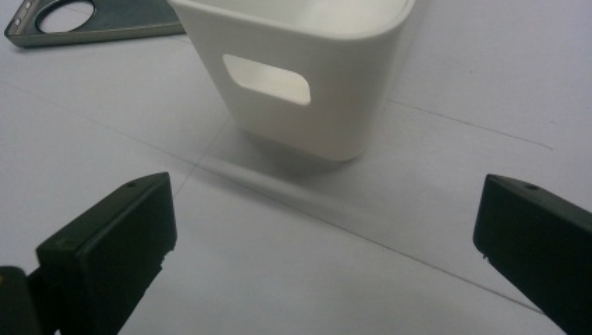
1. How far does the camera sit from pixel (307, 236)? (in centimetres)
around 16.4 cm
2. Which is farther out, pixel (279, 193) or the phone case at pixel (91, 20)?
the phone case at pixel (91, 20)
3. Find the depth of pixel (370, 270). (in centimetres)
around 15.4 cm
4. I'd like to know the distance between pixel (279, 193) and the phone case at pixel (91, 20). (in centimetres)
around 24.8 cm
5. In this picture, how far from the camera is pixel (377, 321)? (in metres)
around 0.143 m
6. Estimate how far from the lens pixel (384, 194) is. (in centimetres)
around 17.2 cm
